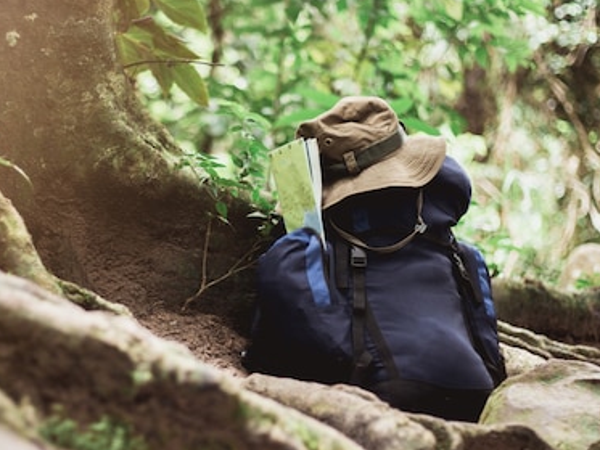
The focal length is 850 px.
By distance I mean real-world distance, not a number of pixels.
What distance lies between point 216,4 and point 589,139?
450cm

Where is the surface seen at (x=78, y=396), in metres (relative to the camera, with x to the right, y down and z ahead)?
(-0.40, 0.31, 1.52)

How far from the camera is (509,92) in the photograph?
9.92m

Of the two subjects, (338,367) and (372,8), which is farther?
(372,8)

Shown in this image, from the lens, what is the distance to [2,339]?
151cm

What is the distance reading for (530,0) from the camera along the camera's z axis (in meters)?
6.13

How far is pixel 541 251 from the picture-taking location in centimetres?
930

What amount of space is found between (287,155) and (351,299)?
2.20ft

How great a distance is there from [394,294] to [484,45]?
167 inches

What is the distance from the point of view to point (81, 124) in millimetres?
3218

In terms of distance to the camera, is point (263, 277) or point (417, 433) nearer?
point (417, 433)

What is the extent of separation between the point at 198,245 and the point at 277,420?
1980 mm

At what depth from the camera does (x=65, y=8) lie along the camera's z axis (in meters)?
3.22

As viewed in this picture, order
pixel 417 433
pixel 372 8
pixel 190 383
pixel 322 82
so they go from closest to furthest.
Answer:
pixel 190 383 → pixel 417 433 → pixel 372 8 → pixel 322 82

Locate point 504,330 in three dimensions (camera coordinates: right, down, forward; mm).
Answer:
(981, 509, 4195)

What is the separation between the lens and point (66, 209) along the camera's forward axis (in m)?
3.22

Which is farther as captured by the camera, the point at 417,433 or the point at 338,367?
the point at 338,367

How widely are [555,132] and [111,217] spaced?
290 inches

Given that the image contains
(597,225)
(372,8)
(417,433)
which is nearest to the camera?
(417,433)

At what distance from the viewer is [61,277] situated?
122 inches

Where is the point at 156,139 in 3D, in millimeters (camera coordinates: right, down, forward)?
(-606, -365, 3558)

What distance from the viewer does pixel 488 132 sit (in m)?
10.2

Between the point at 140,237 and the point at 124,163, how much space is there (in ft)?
1.07
